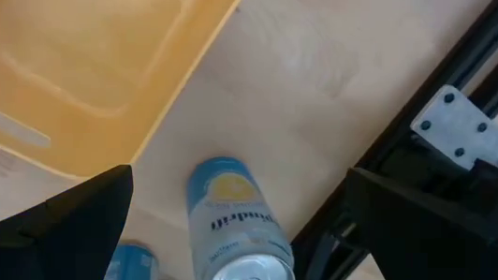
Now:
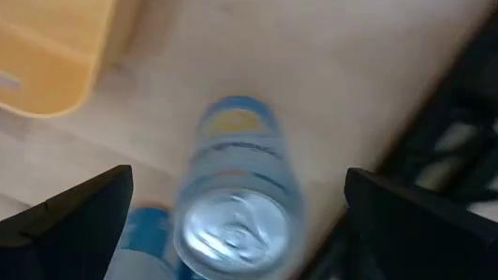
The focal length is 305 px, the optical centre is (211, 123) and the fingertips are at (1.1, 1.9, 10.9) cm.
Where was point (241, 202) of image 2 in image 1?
[259, 263]
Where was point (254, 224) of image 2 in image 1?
[266, 278]
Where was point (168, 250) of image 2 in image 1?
out of view
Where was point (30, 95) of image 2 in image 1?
[62, 155]
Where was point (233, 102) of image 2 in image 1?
[223, 164]
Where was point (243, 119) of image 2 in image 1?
[241, 186]
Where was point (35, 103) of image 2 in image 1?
[66, 163]
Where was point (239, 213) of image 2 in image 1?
[257, 271]
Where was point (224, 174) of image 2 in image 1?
[247, 241]
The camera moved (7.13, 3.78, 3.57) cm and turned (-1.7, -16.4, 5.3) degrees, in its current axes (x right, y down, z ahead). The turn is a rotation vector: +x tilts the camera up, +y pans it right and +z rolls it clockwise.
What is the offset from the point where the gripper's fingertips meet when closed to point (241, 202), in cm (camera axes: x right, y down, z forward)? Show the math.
Match in image 1: (259, 263)
Lens distortion: small
Without the rotation = (259, 263) rotated by (1.7, 16.4, -5.3) degrees = (368, 256)
Disparity in x = 368 - 241 = 127 px
Pixels from centre = 368 - 211 = 157 px
Depth = (focal length * move right - pixels from centre * move ahead) / disparity = (305 * 7.13 - 157 * 3.57) / 127 = (2174.65 - 560.49) / 127 = 1614.16 / 127 = 12.7 cm
Right of the camera = (x - centre x) * depth / focal length = (241 - 211) * 12.7 / 305 = 1.2 cm
Down from the camera = (y - centre y) * depth / focal length = (202 - 123) * 12.7 / 305 = 3.3 cm
Offset = (right, down, depth) - fingertips = (1.2, 3.3, 12.7) - (1.1, 1.9, 10.9) = (0.1, 1.4, 1.8) cm
If I closed now, would that point be between the fingertips? no
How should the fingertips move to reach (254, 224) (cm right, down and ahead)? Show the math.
Match in image 1: (266, 278)
Lens distortion: small
Without the rotation = (266, 278) rotated by (1.7, 16.4, -5.3) degrees = (378, 272)
Disparity in x = 378 - 254 = 124 px
Pixels from centre = 378 - 211 = 167 px
Depth = (focal length * move right - pixels from centre * move ahead) / disparity = (305 * 7.13 - 167 * 3.57) / 124 = (2174.65 - 596.19) / 124 = 1578.46 / 124 = 12.7 cm
Right of the camera = (x - centre x) * depth / focal length = (254 - 211) * 12.7 / 305 = 1.8 cm
Down from the camera = (y - centre y) * depth / focal length = (224 - 123) * 12.7 / 305 = 4.2 cm
Offset = (right, down, depth) - fingertips = (1.8, 4.2, 12.7) - (1.1, 1.9, 10.9) = (0.7, 2.3, 1.8) cm
If I closed now, would that point be between the fingertips? no
